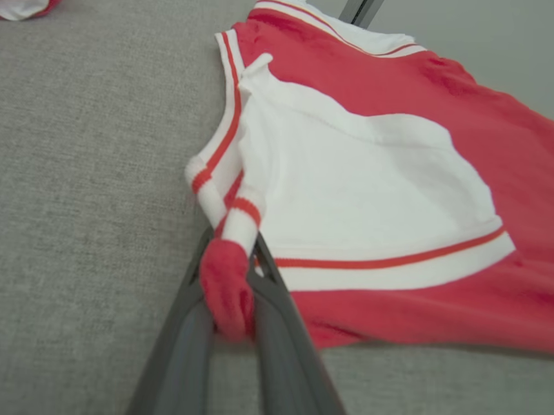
[request] ok so the surface at 194,62 and the surface at 108,244, which one is further away from the camera in this shot
[reply] the surface at 194,62
[request] ok so the surface at 108,218 and the surface at 498,295, which one is further away from the camera in this shot
[reply] the surface at 498,295
[request] ok so the surface at 340,135 and the surface at 492,28, which one is further away from the camera in this shot
[reply] the surface at 492,28
[request] Estimate how far from the lens the surface at 482,267 is.
[reply] around 6.1 in
